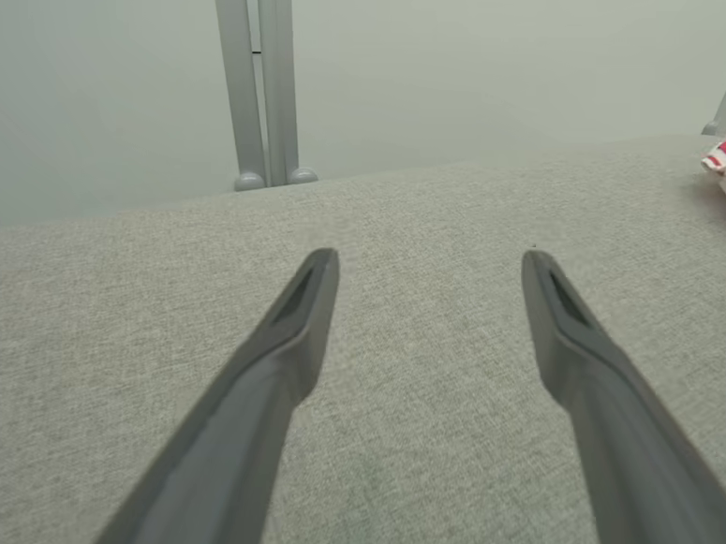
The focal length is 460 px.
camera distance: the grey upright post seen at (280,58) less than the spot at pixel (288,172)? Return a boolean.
true

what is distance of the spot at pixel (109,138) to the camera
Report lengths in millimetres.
541 millimetres

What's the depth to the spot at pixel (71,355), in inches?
7.6 inches

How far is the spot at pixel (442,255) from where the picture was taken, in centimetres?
24.8 centimetres

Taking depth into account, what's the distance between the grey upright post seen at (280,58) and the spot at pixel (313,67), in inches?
1.6 inches

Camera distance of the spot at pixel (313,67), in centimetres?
56.5 centimetres

